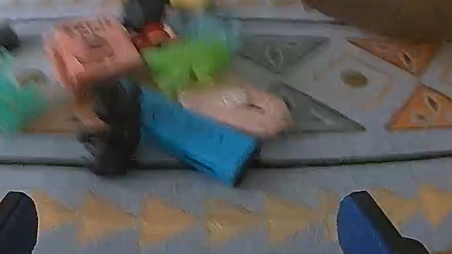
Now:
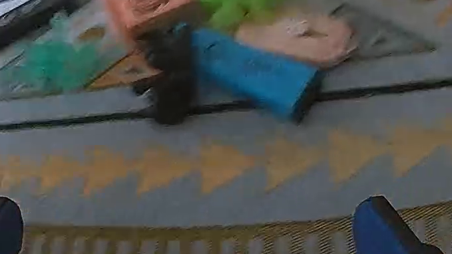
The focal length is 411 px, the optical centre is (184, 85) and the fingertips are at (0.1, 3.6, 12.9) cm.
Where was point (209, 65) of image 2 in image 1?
[153, 124]
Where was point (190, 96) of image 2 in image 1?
[131, 152]
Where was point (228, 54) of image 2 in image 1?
[171, 116]
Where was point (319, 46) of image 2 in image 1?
[256, 118]
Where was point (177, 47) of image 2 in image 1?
[127, 102]
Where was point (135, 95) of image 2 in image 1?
[74, 143]
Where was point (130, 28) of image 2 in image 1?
[74, 76]
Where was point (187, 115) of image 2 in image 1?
[127, 170]
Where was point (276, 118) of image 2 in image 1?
[215, 180]
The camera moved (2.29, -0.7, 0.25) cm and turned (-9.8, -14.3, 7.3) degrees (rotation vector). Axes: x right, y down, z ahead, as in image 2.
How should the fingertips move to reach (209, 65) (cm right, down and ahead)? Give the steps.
Same point in image 1: (153, 124)
Lens distortion: small
With the camera's turn undone = (153, 124) rotated by (9.8, 14.3, -7.3) degrees = (257, 50)
Shift in x = 257 - 209 = 48 px
Pixels from centre = 257 - 184 = 73 px
Depth = (focal length · move right - pixels from centre · move ahead) / shift = (411 · 2.29 - 73 · 0.25) / 48 = (941.19 - 18.25) / 48 = 922.94 / 48 = 19.2 cm
Right of the camera = (x - centre x) · depth / focal length = (209 - 184) · 19.2 / 411 = 1.2 cm
Down from the camera = (y - centre y) · depth / focal length = (65 - 85) · 19.2 / 411 = -0.9 cm
Offset = (right, down, depth) - fingertips = (1.2, -0.9, 19.2) - (0.1, 3.6, 12.9) = (1.1, -4.5, 6.3) cm
Would closing now pinch that exact spot? no
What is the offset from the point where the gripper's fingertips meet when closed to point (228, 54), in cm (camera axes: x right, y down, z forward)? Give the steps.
Same point in image 1: (171, 116)
Lens distortion: small
With the camera's turn undone = (171, 116) rotated by (9.8, 14.3, -7.3) degrees = (275, 40)
Shift in x = 275 - 228 = 47 px
Pixels from centre = 275 - 184 = 91 px
Depth = (focal length · move right - pixels from centre · move ahead) / shift = (411 · 2.29 - 91 · 0.25) / 47 = (941.19 - 22.75) / 47 = 918.44 / 47 = 19.5 cm
Right of the camera = (x - centre x) · depth / focal length = (228 - 184) · 19.5 / 411 = 2.1 cm
Down from the camera = (y - centre y) · depth / focal length = (54 - 85) · 19.5 / 411 = -1.5 cm
Offset = (right, down, depth) - fingertips = (2.1, -1.5, 19.5) - (0.1, 3.6, 12.9) = (2.0, -5.1, 6.6) cm
Would closing now pinch that exact spot? no
